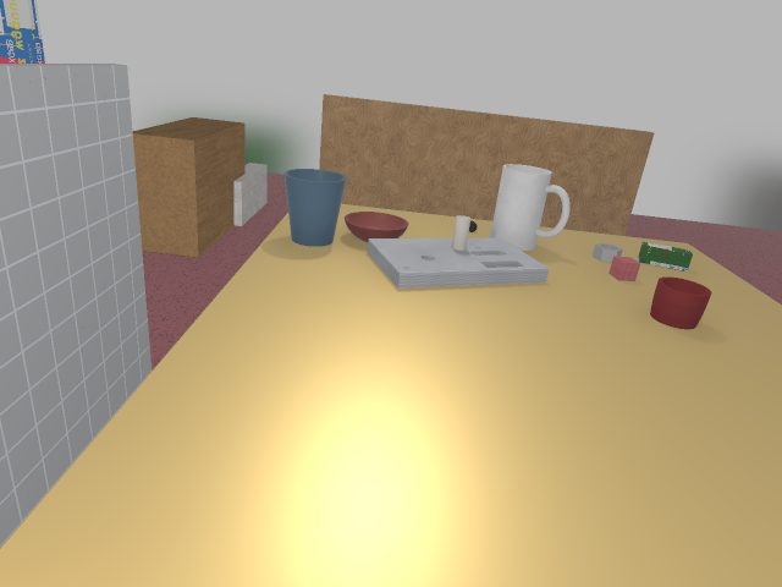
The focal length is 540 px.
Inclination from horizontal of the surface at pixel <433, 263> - 5 deg
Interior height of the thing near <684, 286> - 3.6 centimeters
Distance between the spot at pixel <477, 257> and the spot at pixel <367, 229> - 14.1 centimeters
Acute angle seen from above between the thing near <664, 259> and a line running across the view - 20 deg
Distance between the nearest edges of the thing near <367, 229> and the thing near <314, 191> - 1.2 centimeters
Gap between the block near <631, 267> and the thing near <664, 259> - 7.1 centimeters
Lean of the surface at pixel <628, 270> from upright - 1 deg
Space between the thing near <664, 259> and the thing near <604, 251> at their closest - 2.8 centimeters
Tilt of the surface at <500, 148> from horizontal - 90 deg
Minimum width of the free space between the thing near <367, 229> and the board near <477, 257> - 1.0 centimeters
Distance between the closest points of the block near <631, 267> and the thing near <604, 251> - 4.2 centimeters
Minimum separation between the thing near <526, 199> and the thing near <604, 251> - 5.9 centimeters
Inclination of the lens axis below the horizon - 23 deg
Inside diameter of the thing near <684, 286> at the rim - 4.3 centimeters
